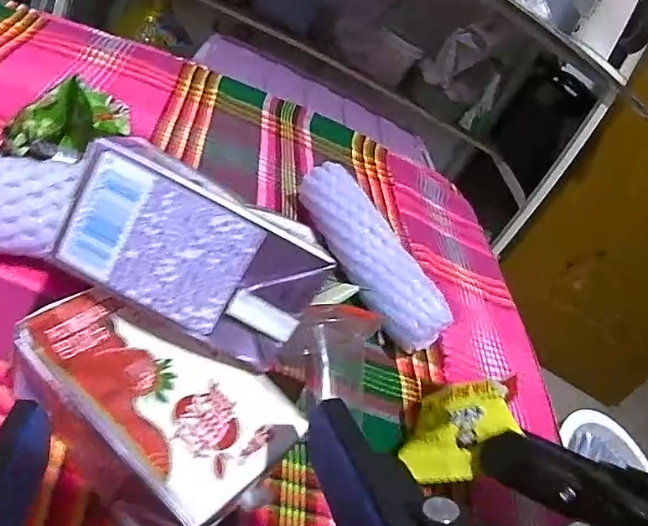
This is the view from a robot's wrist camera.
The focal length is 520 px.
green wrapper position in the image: [68, 120]
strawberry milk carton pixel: [164, 409]
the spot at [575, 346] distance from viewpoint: 55.0 inches.
